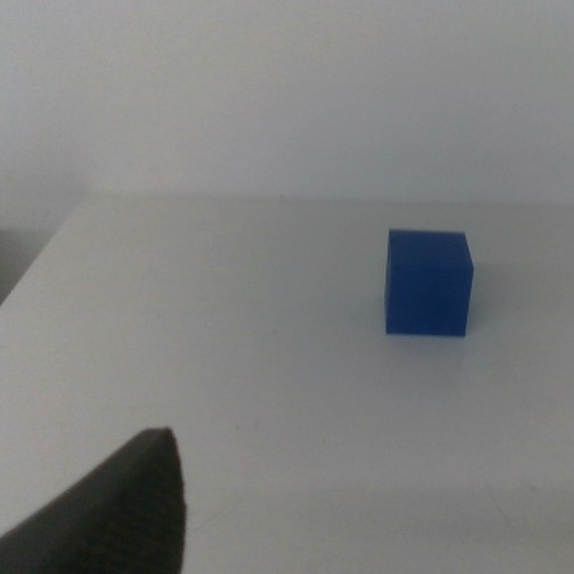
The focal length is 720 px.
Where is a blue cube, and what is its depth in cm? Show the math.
Position in the image: (428, 284)
Edge pixels: (427, 333), (431, 231)
Size in the image = sqrt((431 - 427)^2 + (333 - 231)^2) = 102 px
Actual size: about 6.7 cm
Distance from the camera = focal length * actual size / size in the image = 720 * 6.7 / 102 = 47.3 cm
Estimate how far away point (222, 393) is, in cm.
40.7
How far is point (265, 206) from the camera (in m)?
0.641
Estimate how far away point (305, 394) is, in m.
0.408
